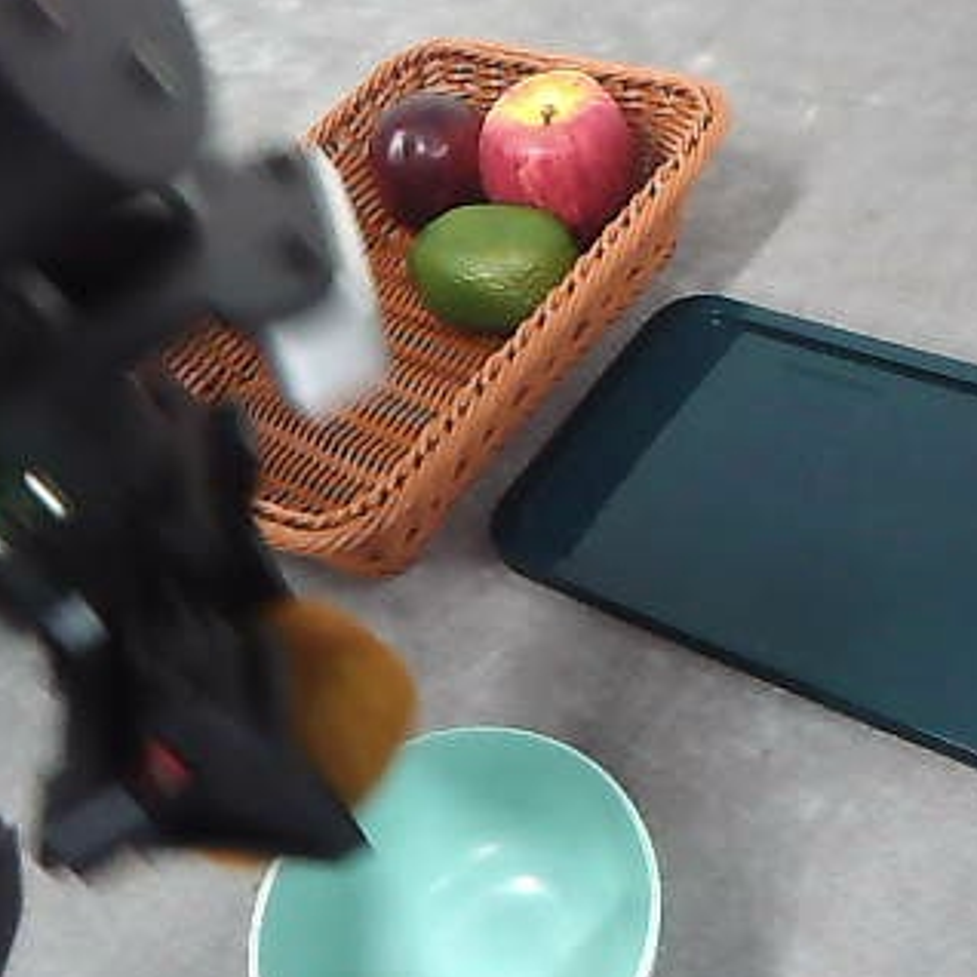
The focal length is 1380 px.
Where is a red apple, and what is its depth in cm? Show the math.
Position in the image: (554, 152)
Opposite edges: (511, 201), (613, 99)
Span in pixels = √((613 − 511)² + (201 − 99)²) = 144 px
Actual span ≈ 6.2 cm
Depth = focal length × actual span / span in pixels = 1380 × 6.2 / 144 = 59.4 cm
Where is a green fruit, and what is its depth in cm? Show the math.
Position in the image: (486, 265)
Opposite edges: (435, 312), (537, 210)
Span in pixels = √((537 − 435)² + (312 − 210)²) = 144 px
Actual span ≈ 6.1 cm
Depth = focal length × actual span / span in pixels = 1380 × 6.1 / 144 = 58.5 cm
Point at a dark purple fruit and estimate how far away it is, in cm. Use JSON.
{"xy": [425, 136], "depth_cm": 62.3}
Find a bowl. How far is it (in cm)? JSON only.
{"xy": [453, 975], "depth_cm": 44.0}
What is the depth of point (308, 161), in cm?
29.0
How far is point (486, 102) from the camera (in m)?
0.675
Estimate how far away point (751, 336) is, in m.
0.590
